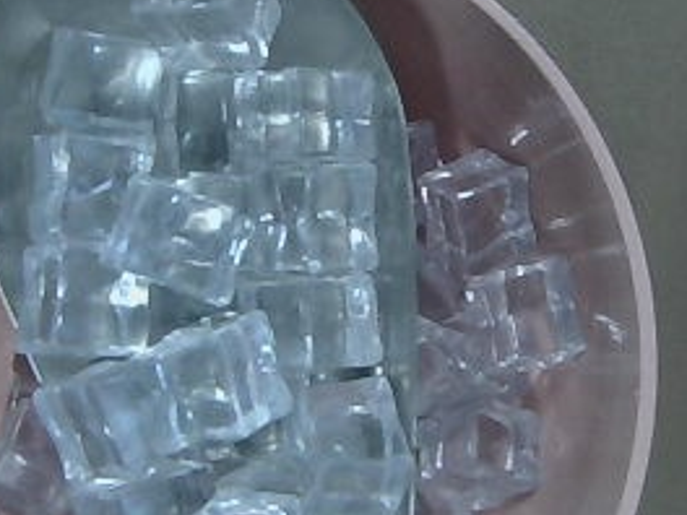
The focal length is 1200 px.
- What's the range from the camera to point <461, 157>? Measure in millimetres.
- It's roughly 296 mm from the lens.
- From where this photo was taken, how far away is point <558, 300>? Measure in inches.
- 11.2 in.
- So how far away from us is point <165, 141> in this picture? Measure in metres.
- About 0.264 m from the camera.
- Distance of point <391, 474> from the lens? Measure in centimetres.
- Approximately 25.1 cm.
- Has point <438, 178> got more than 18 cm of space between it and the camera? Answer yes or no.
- Yes
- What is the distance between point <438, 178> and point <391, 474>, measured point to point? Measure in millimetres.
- Around 77 mm.
